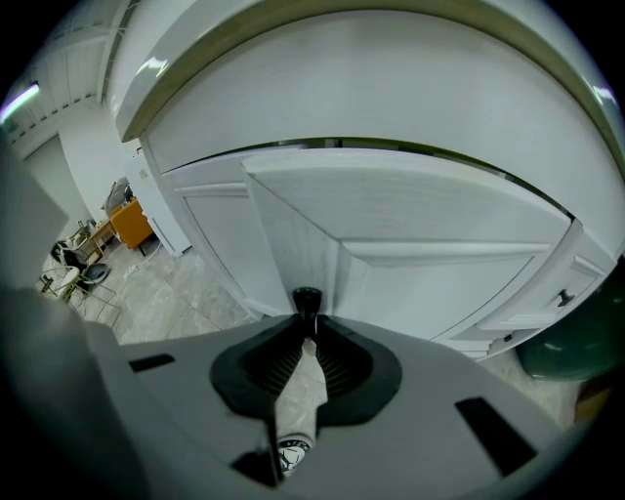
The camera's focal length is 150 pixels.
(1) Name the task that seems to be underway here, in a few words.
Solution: Opening or closing a cabinet door
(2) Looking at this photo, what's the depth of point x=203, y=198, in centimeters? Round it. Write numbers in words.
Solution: nineteen centimetres
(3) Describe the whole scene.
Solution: A wrist or hand-held camera with a fisheye view looks over a grey gripper at a white cabinet, where one door stands partly ajar. The room beyond has a pale, marble-look floor, with chairs and an orange-brown piece of furniture off to the left. A dark green rounded object sits to the right of the cabinet.
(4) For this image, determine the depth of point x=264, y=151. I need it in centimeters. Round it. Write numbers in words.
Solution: eleven centimetres
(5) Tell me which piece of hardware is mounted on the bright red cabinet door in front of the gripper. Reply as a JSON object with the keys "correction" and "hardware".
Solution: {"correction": "The cabinet door is white, not bright red.", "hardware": "black knob"}
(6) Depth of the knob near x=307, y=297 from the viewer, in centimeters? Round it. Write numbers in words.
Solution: ten centimetres
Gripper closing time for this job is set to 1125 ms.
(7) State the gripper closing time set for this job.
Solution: The gripper closing time is set to 1125 ms.
